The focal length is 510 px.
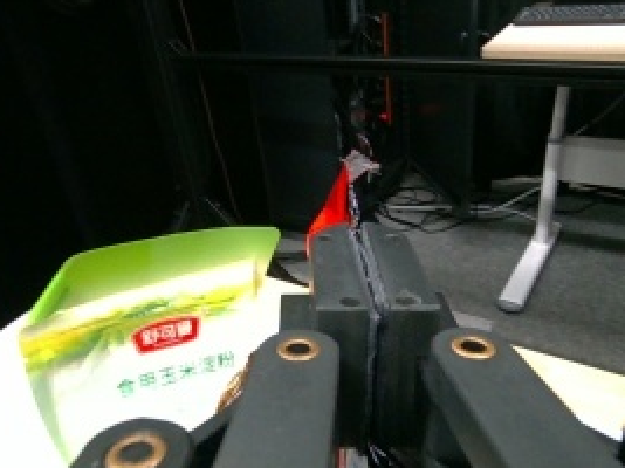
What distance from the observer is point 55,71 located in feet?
4.08

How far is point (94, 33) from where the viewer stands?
1303mm

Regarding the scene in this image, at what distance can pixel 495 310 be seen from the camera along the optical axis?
147.5 centimetres

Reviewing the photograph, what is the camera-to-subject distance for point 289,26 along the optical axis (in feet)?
4.76

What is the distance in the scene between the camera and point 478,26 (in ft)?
4.61

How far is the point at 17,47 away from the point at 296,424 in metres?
1.37

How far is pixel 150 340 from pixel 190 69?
1172 mm

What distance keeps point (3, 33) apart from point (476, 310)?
139.5 centimetres

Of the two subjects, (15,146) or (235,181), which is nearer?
(15,146)

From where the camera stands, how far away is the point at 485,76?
1.00m

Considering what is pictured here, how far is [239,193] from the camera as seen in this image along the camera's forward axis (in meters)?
1.57

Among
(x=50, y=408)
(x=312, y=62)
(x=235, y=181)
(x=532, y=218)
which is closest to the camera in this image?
(x=50, y=408)

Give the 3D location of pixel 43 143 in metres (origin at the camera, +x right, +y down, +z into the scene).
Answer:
(-0.672, -0.226, 1.262)

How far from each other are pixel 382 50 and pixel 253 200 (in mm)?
795

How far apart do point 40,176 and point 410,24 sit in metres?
1.29

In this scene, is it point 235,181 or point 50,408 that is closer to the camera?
point 50,408

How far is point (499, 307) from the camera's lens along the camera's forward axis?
1.48 meters

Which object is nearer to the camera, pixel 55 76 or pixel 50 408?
pixel 50 408

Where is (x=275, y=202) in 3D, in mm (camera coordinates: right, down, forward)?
(-137, -116, 1854)

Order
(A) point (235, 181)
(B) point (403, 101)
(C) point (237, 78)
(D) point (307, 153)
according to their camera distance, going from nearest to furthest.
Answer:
(C) point (237, 78) < (A) point (235, 181) < (D) point (307, 153) < (B) point (403, 101)

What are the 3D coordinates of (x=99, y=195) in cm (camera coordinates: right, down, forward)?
(-60.0, -10.9, 142.8)

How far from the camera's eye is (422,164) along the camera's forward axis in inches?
81.26

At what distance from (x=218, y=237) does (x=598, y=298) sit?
146.7cm
